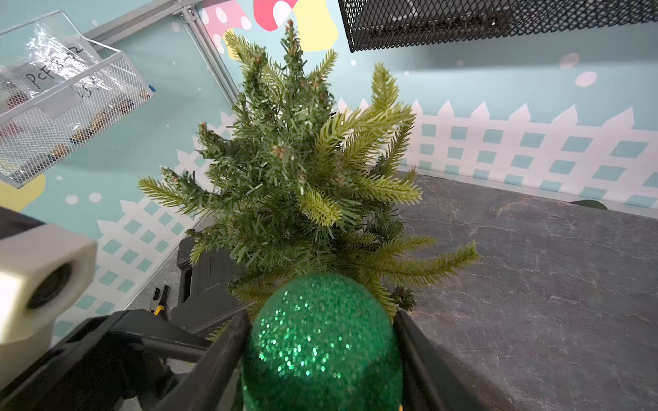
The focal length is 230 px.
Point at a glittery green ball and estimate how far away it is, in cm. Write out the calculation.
Location: (321, 341)
Endpoints: (248, 342), (396, 342)
Apparent size = 396 − 248 = 148 px
Real size ≈ 4.9 cm
Depth = focal length × real size / apparent size = 230 × 4.9 / 148 = 7.6 cm
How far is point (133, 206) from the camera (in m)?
0.604
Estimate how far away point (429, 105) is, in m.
0.479
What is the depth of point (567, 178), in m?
0.446
